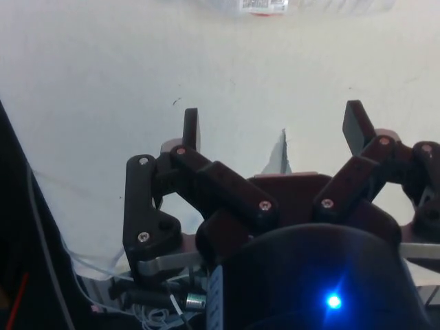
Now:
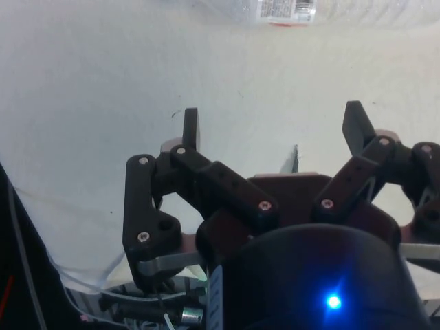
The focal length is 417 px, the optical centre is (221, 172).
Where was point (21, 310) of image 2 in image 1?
[35, 305]
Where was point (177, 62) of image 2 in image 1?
[176, 53]
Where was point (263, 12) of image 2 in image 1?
[245, 4]
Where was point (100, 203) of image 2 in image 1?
[110, 189]
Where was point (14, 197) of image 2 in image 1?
[32, 181]
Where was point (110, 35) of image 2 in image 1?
[119, 30]
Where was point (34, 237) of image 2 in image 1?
[50, 223]
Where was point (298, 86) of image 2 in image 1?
[282, 74]
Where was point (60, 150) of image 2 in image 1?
[75, 137]
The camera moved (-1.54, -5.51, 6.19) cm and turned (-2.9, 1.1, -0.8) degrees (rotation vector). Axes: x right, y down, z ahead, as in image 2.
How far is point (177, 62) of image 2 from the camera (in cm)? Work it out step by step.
Same point in image 1: (176, 53)
Lens distortion: small
Corrected for the turn = (176, 53) rotated by (2.9, -1.1, 0.8) degrees = (169, 29)
Disparity in y = 29 − 62 = -33 px
Pixels from centre = 29 − 172 = -143 px
Depth = (focal length × move down − pixels from centre × move ahead) ÷ disparity = (417 × (-5.51) − (-143) × 6.19) ÷ (-33) = (-2297.67 − (-885.17)) ÷ (-33) = -1412.5 ÷ (-33) = 42.8 cm
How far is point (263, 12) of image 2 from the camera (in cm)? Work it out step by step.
Same point in image 1: (245, 4)
Lens distortion: small
Corrected for the turn = (245, 4) rotated by (2.9, -1.1, 0.8) degrees = (240, -21)
Disparity in y = -21 − 12 = -33 px
Pixels from centre = -21 − 172 = -193 px
Depth = (focal length × move down − pixels from centre × move ahead) ÷ disparity = (417 × (-5.51) − (-193) × 6.19) ÷ (-33) = (-2297.67 − (-1194.67)) ÷ (-33) = -1103 ÷ (-33) = 33.4 cm
